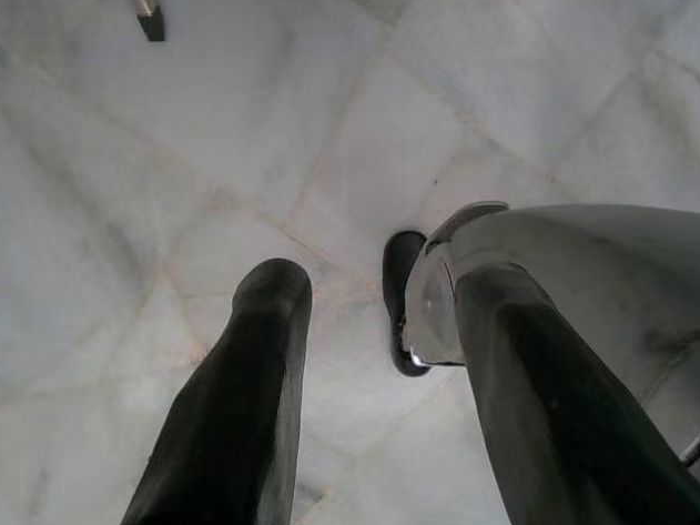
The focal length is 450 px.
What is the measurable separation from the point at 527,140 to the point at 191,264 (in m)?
0.460

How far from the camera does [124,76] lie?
0.557 metres

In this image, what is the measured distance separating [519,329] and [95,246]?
2.095 ft

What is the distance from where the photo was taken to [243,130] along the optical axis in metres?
0.564

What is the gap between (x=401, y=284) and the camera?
567mm

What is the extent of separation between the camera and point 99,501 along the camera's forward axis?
0.657 m

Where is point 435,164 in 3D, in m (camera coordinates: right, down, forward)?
(0.108, -0.123, 0.565)

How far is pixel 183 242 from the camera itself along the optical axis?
23.20 inches

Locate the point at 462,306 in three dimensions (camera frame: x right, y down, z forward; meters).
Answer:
(0.025, 0.010, 0.101)

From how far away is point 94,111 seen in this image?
1.856 ft

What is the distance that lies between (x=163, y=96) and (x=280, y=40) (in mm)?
161

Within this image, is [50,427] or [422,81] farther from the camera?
[50,427]

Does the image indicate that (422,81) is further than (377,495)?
No

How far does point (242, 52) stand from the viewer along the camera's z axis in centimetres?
54.9

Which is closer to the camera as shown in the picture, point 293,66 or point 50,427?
point 293,66

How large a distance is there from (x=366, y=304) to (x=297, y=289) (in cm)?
50.2

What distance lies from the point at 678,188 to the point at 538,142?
0.189 metres

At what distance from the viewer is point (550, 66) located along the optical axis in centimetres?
54.7

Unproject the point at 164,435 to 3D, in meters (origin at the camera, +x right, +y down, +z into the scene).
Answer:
(-0.028, 0.026, 0.068)

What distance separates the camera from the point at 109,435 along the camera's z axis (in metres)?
0.638

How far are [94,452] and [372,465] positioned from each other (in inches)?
15.79
